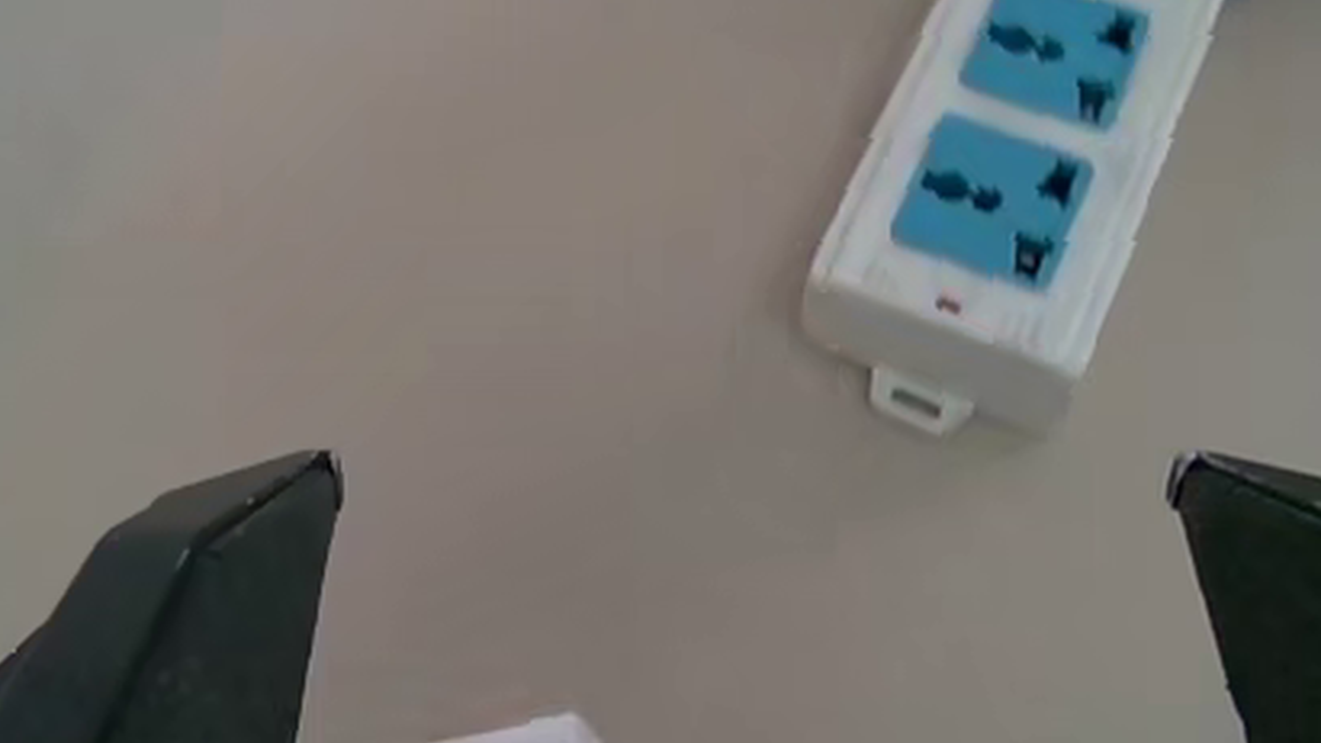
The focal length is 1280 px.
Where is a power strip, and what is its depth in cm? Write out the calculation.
Pixel: (972, 258)
Edges: (926, 22), (1174, 121)
Apparent size = √((1174 - 926)² + (121 - 22)²) = 267 px
Actual size ≈ 5.4 cm
Distance = focal length · actual size / apparent size = 1280 · 5.4 / 267 = 25.9 cm
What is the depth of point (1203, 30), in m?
0.26
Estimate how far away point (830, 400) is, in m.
0.27
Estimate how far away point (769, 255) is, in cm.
28.4
